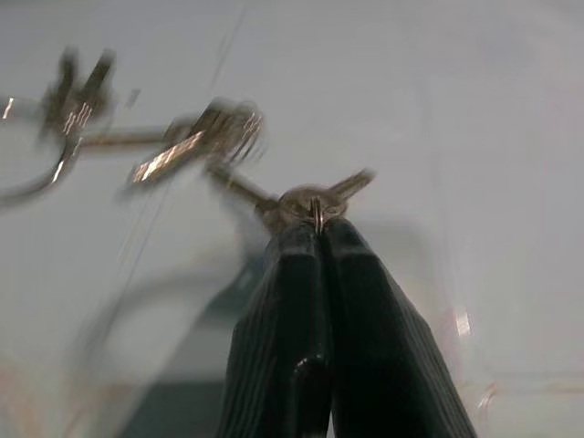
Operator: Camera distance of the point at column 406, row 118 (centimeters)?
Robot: about 18.1 cm
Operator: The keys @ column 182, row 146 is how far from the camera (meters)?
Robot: about 0.133 m
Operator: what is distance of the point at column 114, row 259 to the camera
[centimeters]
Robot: about 10.5 cm
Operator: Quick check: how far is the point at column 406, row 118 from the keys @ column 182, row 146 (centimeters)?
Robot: about 10.9 cm
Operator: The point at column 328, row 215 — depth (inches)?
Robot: about 4.6 in
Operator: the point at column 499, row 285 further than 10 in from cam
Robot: no
